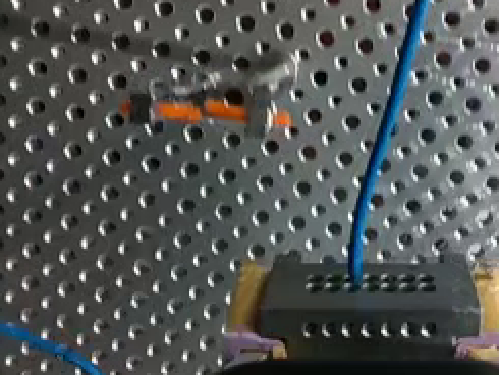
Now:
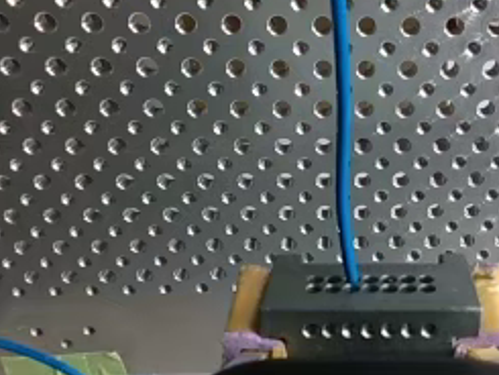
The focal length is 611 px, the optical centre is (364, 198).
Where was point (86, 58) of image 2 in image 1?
out of view
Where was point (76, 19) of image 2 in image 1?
[88, 355]
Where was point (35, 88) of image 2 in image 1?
out of view
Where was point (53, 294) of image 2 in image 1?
out of view
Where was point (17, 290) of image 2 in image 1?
out of view
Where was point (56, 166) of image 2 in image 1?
out of view
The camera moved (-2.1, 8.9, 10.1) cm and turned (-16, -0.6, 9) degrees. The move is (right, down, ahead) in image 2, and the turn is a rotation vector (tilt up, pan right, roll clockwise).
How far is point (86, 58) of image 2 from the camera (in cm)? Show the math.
In image 1: out of view, so can't triangulate
Depth by eye ≈ 27.4 cm
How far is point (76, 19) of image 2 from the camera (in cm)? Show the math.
In image 1: (88, 355)
Lens distortion: small
With the camera's turn undone = (88, 355) rotated by (16, 0.6, -9) degrees = (120, 220)
Shift in y = 220 - 19 = 201 px
Pixels from centre = 220 - 198 = 22 px
Depth = (focal length · move down - pixels from centre · move ahead) / shift = (611 · 8.9 - 22 · 10.1) / 201 = (5437.9 - 222.2) / 201 = 5215.7 / 201 = 25.9 cm
